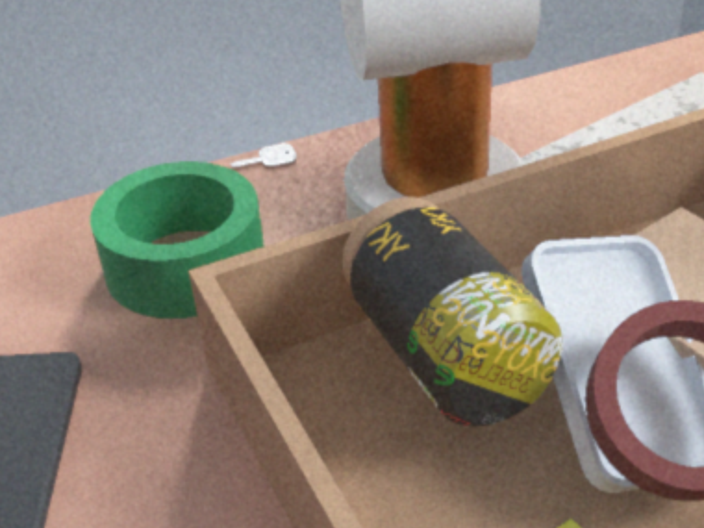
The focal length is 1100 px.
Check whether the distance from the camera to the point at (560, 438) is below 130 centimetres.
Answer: yes
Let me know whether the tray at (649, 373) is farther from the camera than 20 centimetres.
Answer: yes
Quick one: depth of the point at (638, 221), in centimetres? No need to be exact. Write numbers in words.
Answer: seventy-five centimetres
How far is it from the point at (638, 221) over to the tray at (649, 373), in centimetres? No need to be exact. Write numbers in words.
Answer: eighteen centimetres
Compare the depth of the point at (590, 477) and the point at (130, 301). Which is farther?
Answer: the point at (130, 301)
